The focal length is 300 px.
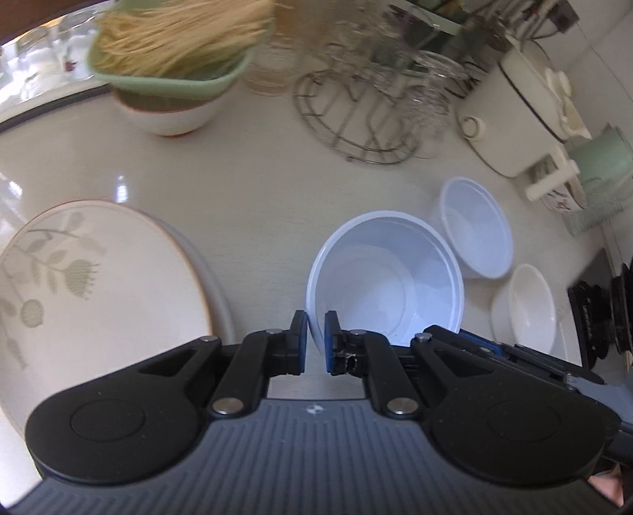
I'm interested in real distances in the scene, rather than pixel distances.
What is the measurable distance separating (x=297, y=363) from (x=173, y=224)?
0.187 m

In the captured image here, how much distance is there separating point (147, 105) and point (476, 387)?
0.849 feet

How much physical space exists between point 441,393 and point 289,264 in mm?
198

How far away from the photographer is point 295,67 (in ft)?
0.977

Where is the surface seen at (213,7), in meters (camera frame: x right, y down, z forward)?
(-0.075, -0.176, 0.151)

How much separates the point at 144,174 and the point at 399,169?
284 millimetres

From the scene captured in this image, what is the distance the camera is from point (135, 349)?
0.179 meters

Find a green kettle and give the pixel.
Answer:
(605, 159)

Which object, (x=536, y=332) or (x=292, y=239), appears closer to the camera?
(x=292, y=239)

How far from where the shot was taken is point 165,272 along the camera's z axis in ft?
0.577

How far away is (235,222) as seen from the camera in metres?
0.252

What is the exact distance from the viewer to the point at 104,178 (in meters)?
0.221

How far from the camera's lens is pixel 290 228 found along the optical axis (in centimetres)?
26.7

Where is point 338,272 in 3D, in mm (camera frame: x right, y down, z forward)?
(15, 16, 205)

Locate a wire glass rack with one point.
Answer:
(368,107)

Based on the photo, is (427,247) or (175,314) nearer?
(175,314)

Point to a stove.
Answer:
(605,313)

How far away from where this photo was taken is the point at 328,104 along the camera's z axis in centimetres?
34.2

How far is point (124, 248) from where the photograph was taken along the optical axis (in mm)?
179

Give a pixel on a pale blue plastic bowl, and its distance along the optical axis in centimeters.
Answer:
(384,277), 21.6 centimeters

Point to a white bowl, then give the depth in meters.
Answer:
(530,309), 0.324 meters

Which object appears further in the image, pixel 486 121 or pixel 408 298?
pixel 486 121

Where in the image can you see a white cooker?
[522, 119]
